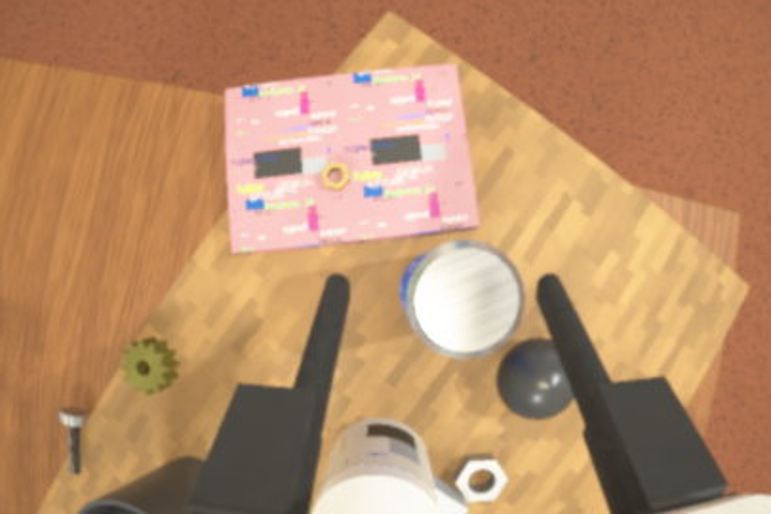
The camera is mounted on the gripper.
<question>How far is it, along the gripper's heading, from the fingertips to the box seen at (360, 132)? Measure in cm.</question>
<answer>Something like 17.8 cm.</answer>
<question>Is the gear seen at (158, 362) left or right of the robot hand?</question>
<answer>The answer is left.</answer>
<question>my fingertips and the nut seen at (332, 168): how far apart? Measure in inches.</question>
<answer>It's 6.7 in.</answer>
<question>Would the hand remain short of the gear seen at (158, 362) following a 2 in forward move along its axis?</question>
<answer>yes</answer>
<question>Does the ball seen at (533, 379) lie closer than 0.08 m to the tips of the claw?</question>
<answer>no</answer>
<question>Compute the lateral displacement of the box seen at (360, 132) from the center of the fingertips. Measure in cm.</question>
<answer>About 4.6 cm left.</answer>
